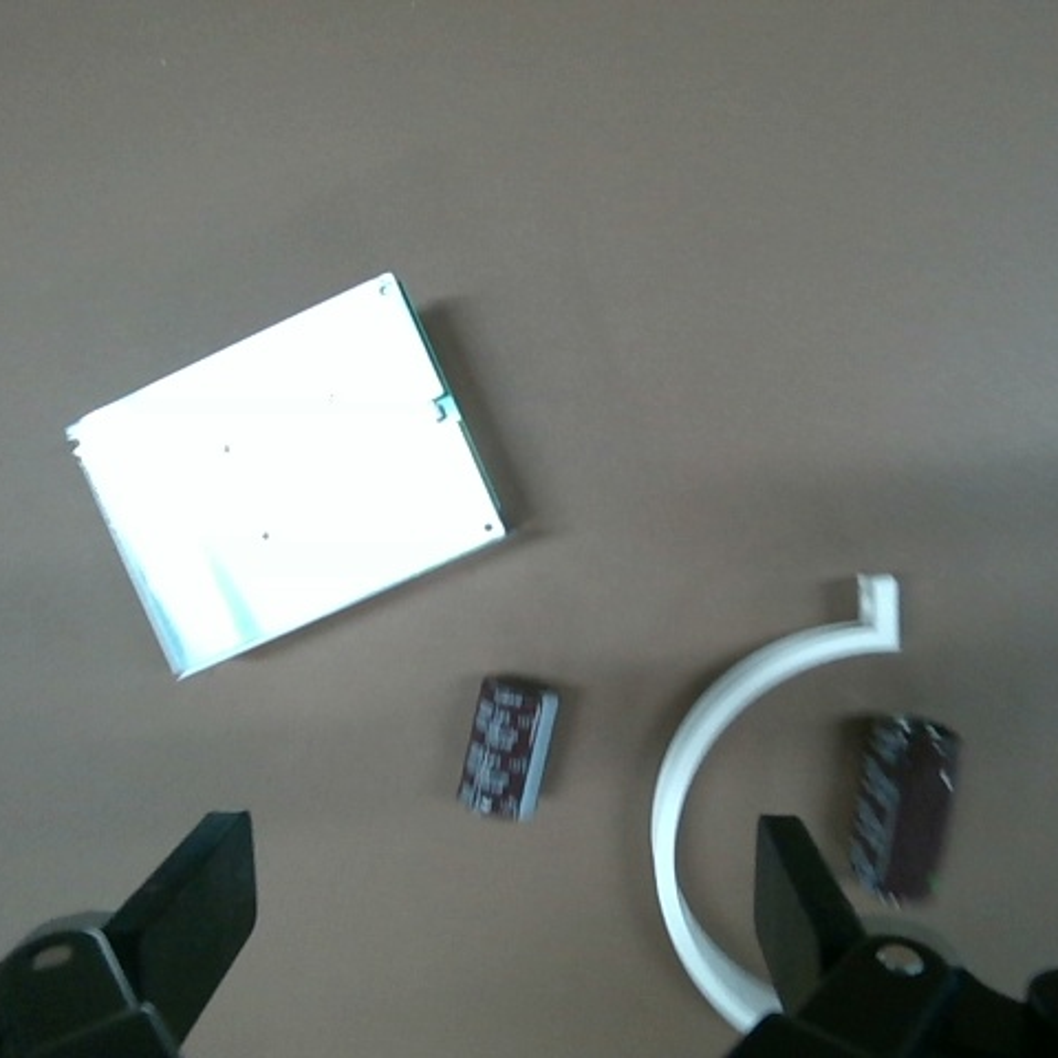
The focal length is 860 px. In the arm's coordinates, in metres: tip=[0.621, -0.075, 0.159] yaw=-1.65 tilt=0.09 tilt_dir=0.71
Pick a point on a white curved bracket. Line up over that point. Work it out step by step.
White curved bracket: at (739, 997)
Where the gripper would land: (559, 696)
Error right in the picture: about 0.064 m
Error up in the picture: about -0.113 m
Picture right, in the arm's axes = (cos(yaw), sin(yaw)) = (cos(-1.65), sin(-1.65)) = (-0.079, -0.997)
Picture up, in the arm's axes = (-sin(yaw), cos(yaw)) = (0.997, -0.079)
Move = error right * picture right + error up * picture up = 0.064 * (-0.079, -0.997) + (-0.113) * (0.997, -0.079) = (-0.118, -0.055) m
Goal = tip + move = (0.621, -0.075) + (-0.118, -0.055) = (0.503, -0.130) m
Distance to move = sqrt((-0.118)^2 + (-0.055)^2) = 0.130 m
Lined up before moving (within 0.02 m)? 0.130 >= 0.02, so no
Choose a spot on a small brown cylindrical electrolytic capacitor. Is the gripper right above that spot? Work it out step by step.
Small brown cylindrical electrolytic capacitor: at (911, 750)
Where the gripper would land: (559, 696)
Error right in the picture: about 0.125 m
Error up in the picture: about -0.019 m
Picture right, in the arm's axes = (cos(yaw), sin(yaw)) = (cos(-1.65), sin(-1.65)) = (-0.079, -0.997)
Picture up, in the arm's axes = (-sin(yaw), cos(yaw)) = (0.997, -0.079)
Move = error right * picture right + error up * picture up = 0.125 * (-0.079, -0.997) + (-0.019) * (0.997, -0.079) = (-0.029, -0.123) m
Goal = tip + move = (0.621, -0.075) + (-0.029, -0.123) = (0.592, -0.198) m
Distance to move = sqrt((-0.029)^2 + (-0.123)^2) = 0.126 m
Lined up (within 0.02 m)? 0.126 >= 0.02, so no
